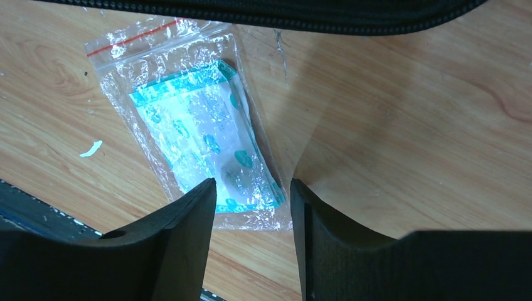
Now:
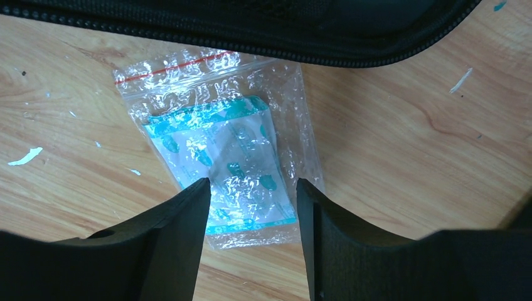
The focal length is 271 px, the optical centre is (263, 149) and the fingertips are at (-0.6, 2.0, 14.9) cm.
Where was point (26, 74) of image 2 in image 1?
[87, 74]
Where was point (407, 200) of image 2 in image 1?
[474, 209]
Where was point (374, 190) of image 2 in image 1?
[427, 194]
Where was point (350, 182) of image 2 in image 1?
[395, 182]
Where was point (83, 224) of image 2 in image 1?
[136, 214]
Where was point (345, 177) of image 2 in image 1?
[389, 176]
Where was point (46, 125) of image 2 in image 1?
[103, 120]
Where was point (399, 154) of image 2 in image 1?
[459, 150]
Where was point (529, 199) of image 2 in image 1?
out of view
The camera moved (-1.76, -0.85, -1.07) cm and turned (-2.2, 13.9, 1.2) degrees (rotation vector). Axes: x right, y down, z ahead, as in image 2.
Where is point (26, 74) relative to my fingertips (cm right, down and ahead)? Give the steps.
Same point in image 1: (87, 74)
Lens distortion: small
Corrected for the turn = (87, 74) rotated by (2.2, -13.9, -1.2) degrees = (-32, 49)
Disparity in x = -32 - 26 = -58 px
Pixels from centre = -32 - 263 = -295 px
Depth = (focal length * move right - pixels from centre * move ahead) / disparity = (271 * (-1.76) - (-295) * (-1.07)) / (-58) = (-476.96 - 315.65) / (-58) = -792.61 / (-58) = 13.7 cm
Right of the camera: about -12.2 cm
Down from the camera: about -3.8 cm
From the fingertips = (right, down, depth) - fingertips = (-12.2, -3.8, 13.7) - (-0.6, 2.0, 14.9) = (-11.6, -5.8, -1.2) cm
Between the fingers? no
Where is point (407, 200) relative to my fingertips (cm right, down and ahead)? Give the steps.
Same point in image 1: (474, 209)
Lens distortion: small
Corrected for the turn = (474, 209) rotated by (2.2, -13.9, -1.2) degrees = (384, 188)
Disparity in x = 384 - 407 = -23 px
Pixels from centre = 384 - 263 = 121 px
Depth = (focal length * move right - pixels from centre * move ahead) / disparity = (271 * (-1.76) - 121 * (-1.07)) / (-23) = (-476.96 - (-129.47)) / (-23) = -347.49 / (-23) = 15.1 cm
Right of the camera = (x - centre x) * depth / focal length = (407 - 263) * 15.1 / 271 = 8.0 cm
Down from the camera = (y - centre y) * depth / focal length = (200 - 149) * 15.1 / 271 = 2.8 cm
From the fingertips = (right, down, depth) - fingertips = (8.0, 2.8, 15.1) - (-0.6, 2.0, 14.9) = (8.6, 0.8, 0.2) cm
Between the fingers? no
